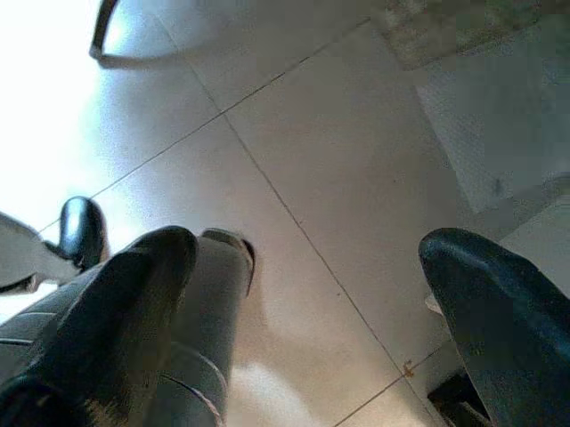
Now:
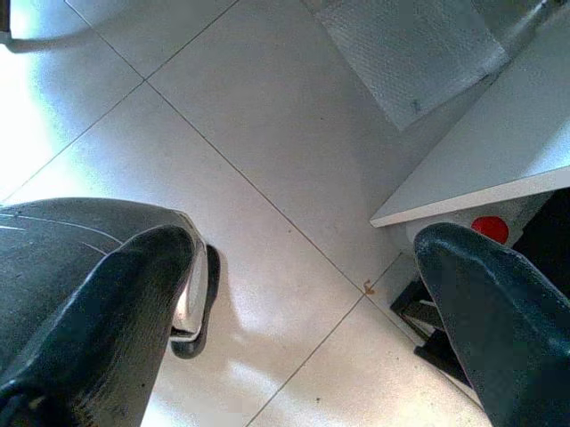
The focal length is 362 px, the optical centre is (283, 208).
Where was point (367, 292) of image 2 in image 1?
[406, 374]
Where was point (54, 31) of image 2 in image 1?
[144, 51]
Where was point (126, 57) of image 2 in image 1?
[207, 87]
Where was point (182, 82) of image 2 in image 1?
[257, 121]
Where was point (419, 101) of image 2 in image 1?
[503, 182]
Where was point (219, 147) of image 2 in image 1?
[283, 195]
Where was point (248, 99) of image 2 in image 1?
[322, 150]
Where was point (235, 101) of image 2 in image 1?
[307, 150]
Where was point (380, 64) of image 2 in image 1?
[467, 135]
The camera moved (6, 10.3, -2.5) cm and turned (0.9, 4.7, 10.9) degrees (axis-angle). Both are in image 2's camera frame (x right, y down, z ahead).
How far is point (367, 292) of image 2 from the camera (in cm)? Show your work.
In image 1: (406, 374)
Lens distortion: small
With the camera's turn undone = (406, 374) rotated by (-0.9, -4.7, -10.9) degrees = (403, 353)
Parallax in y = 353 - 292 = 61 px
Pixels from centre = 353 - 208 = 145 px
Depth = (focal length * move down - pixels from centre * move ahead) / parallax = (362 * 10.3 - 145 * (-2.5)) / 61 = (3728.6 - (-362.5)) / 61 = 4091.1 / 61 = 67.1 cm
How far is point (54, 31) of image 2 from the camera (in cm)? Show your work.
In image 1: (144, 51)
Lens distortion: small
With the camera's turn undone = (144, 51) rotated by (-0.9, -4.7, -10.9) degrees = (82, 85)
Parallax in y = 85 - 31 = 54 px
Pixels from centre = 85 - 208 = -123 px
Depth = (focal length * move down - pixels from centre * move ahead) / parallax = (362 * 10.3 - (-123) * (-2.5)) / 54 = (3728.6 - 307.5) / 54 = 3421.1 / 54 = 63.4 cm
